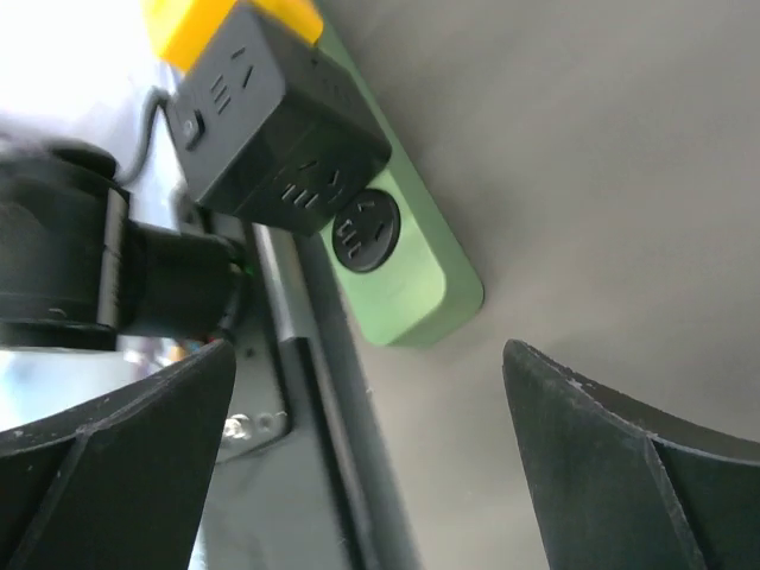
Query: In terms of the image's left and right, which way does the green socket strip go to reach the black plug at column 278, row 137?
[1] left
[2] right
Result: [1]
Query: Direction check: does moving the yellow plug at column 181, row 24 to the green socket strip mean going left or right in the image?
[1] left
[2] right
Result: [2]
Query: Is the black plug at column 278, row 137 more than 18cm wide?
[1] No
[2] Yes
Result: [1]
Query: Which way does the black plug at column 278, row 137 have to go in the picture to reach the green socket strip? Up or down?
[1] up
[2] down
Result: [2]
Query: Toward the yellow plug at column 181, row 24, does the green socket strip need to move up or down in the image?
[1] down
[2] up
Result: [2]
